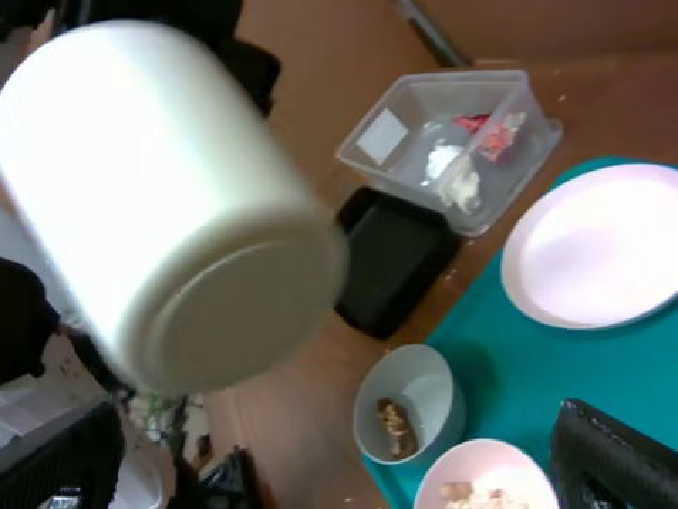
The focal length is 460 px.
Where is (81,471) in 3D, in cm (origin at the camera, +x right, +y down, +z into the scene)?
(-4.6, 3.8, 8.1)

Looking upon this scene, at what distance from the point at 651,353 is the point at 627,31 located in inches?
16.50

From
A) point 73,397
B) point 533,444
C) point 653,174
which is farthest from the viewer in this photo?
point 653,174

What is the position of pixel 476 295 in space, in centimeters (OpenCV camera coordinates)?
(15.4, 4.5, 51.6)

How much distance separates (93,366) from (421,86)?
24.42 inches

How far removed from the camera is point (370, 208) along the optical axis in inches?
31.25

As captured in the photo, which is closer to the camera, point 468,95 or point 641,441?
point 641,441

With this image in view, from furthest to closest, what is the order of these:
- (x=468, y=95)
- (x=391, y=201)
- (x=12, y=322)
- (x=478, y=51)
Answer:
(x=478, y=51)
(x=391, y=201)
(x=468, y=95)
(x=12, y=322)

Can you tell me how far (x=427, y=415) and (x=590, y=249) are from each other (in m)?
0.23

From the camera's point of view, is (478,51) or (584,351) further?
(478,51)

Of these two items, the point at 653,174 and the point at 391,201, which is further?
the point at 391,201

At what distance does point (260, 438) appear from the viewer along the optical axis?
2.114 ft

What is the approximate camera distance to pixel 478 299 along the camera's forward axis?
1.688ft

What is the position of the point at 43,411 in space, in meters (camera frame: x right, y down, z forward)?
(-0.220, 0.117, 0.340)

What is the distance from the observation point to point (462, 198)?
1.778 feet

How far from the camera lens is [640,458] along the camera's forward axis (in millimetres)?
69

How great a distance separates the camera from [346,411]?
560mm

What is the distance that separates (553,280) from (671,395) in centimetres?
14.9

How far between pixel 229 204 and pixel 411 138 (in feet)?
2.51

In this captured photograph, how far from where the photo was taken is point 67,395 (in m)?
0.34

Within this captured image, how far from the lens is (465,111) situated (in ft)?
2.31

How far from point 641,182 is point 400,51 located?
69.3cm

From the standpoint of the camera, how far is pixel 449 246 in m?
0.58
